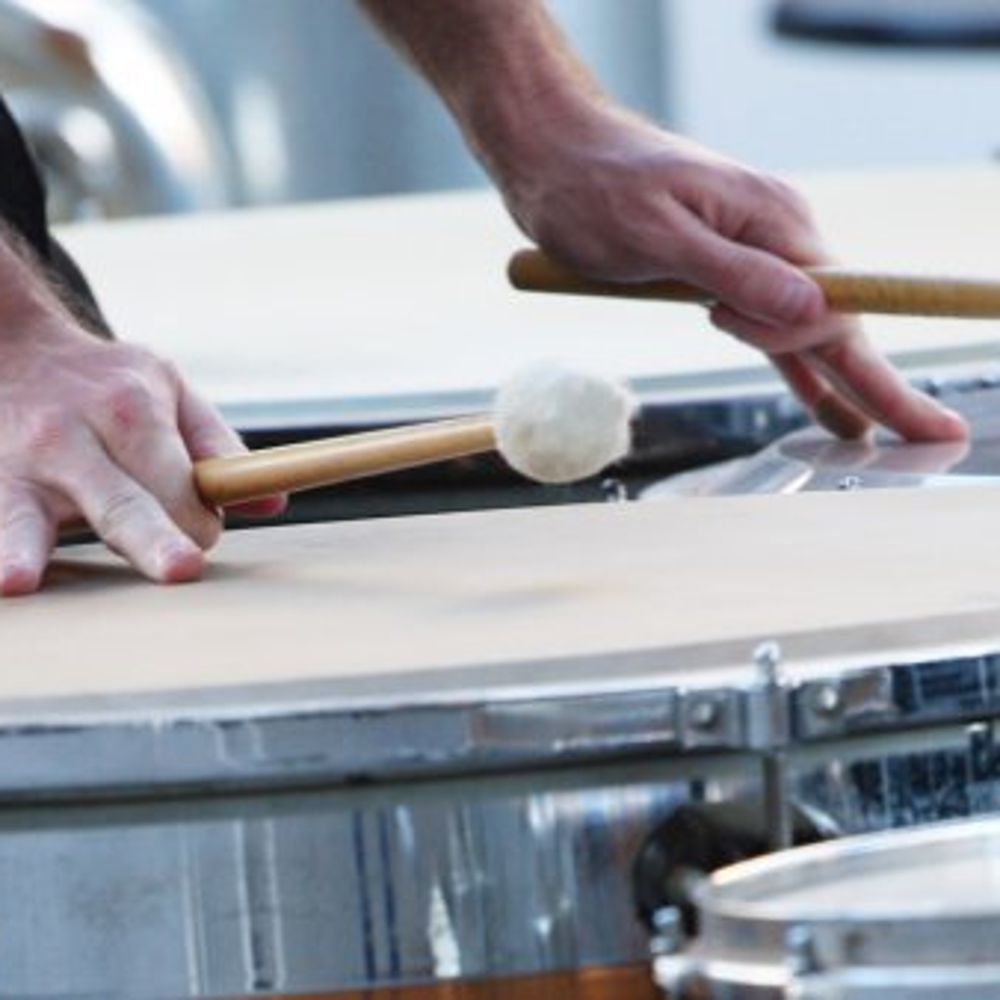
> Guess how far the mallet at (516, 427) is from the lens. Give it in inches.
~79.0 inches
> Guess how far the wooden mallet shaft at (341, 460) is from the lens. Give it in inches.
~82.1 inches
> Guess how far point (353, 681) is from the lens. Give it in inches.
~71.6 inches
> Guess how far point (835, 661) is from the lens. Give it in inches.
~71.6 inches
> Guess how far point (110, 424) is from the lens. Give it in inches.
~83.7 inches
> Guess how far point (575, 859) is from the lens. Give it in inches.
~71.9 inches
